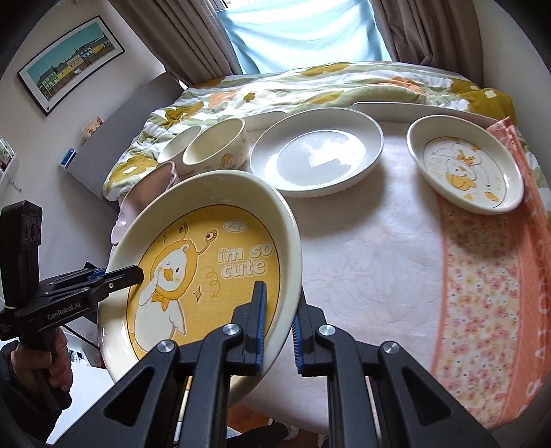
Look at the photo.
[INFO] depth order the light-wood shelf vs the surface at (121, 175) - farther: not in frame
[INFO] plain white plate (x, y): (317, 159)
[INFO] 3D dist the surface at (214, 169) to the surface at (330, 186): 6.8 in
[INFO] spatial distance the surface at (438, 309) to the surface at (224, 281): 6.9 in
